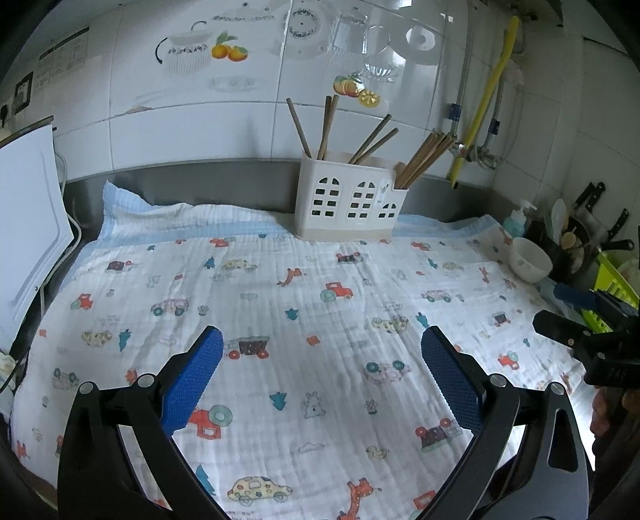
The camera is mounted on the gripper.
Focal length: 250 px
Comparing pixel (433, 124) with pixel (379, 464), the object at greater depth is pixel (433, 124).
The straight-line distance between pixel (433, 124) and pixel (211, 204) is fifty centimetres.
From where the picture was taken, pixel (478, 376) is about seven centimetres away.
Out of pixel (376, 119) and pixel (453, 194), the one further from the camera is pixel (453, 194).
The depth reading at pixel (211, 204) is forty-one centimetres.
